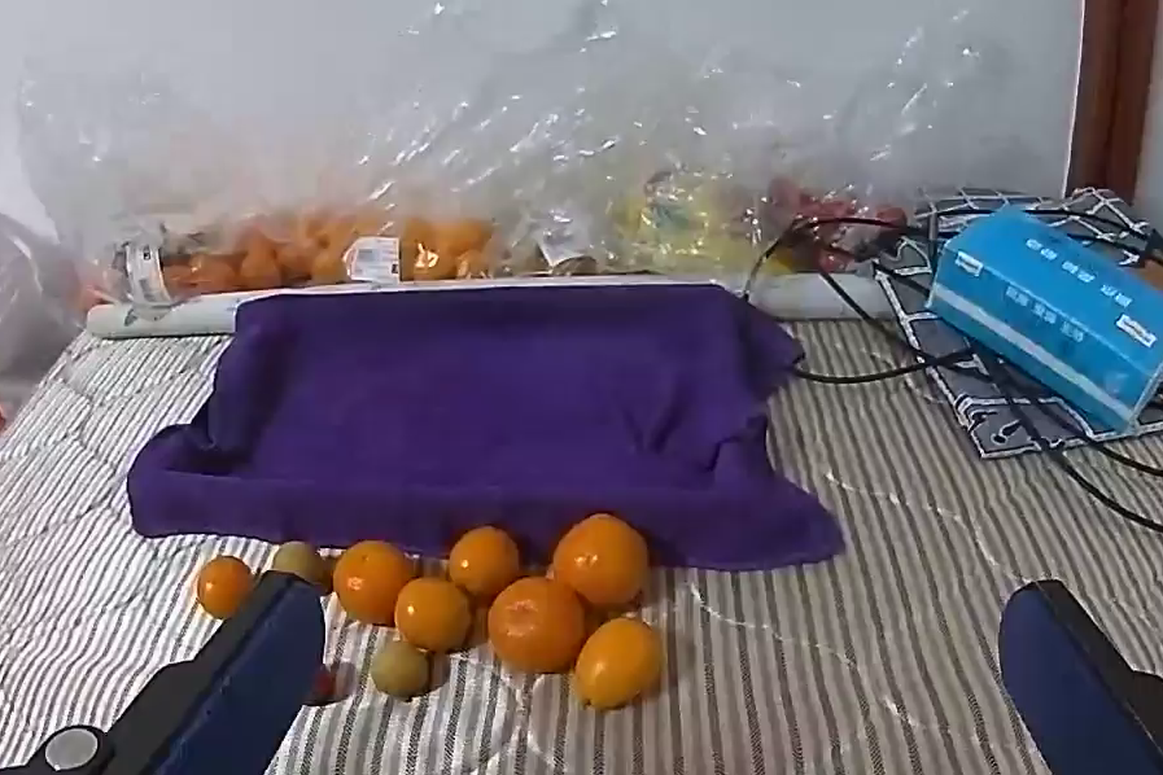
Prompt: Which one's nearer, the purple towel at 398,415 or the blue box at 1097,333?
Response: The blue box

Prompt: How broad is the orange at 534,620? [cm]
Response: 4.1 cm

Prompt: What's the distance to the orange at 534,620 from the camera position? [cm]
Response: 32.5 cm

